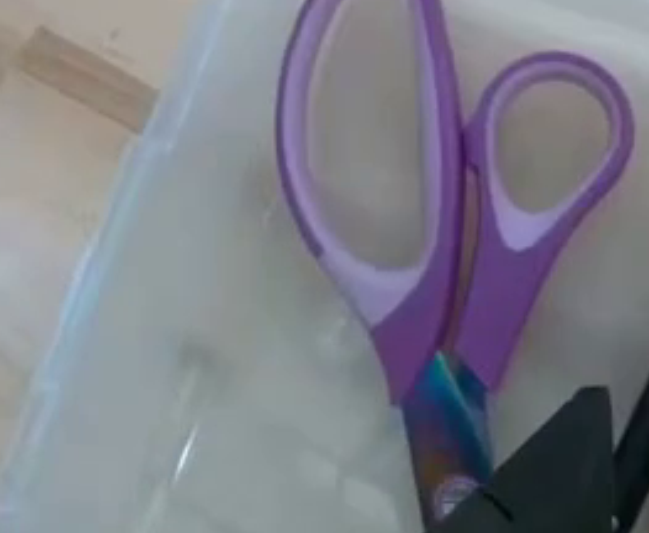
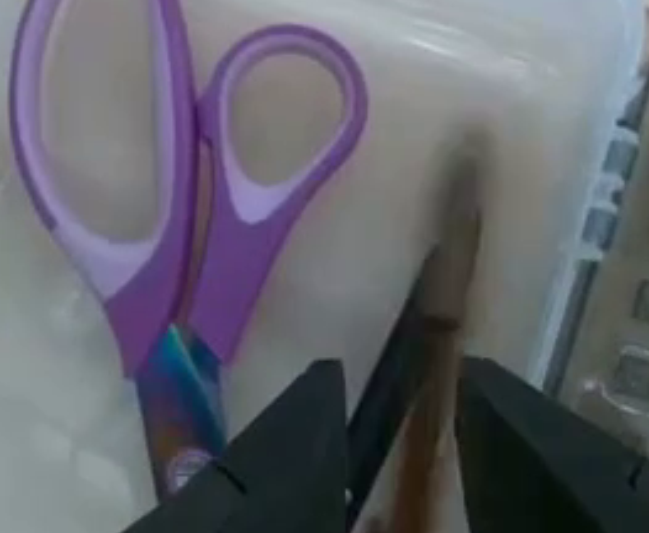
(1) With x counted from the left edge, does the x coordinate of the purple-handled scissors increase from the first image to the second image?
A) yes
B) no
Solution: B
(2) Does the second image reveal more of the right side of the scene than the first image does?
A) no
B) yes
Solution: B
